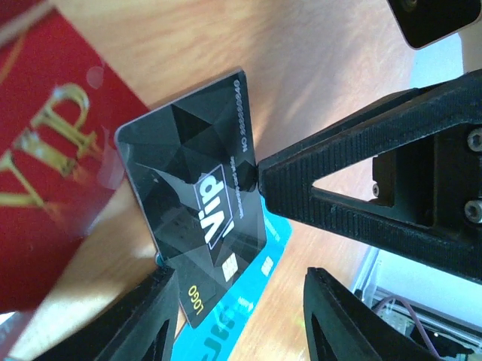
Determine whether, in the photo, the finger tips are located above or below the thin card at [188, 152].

below

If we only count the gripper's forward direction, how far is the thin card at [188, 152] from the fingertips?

0.013 m

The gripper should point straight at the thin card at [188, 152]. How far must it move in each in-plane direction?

left: 0.016 m, up: 0.040 m

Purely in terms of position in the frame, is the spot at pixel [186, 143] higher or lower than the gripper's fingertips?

higher

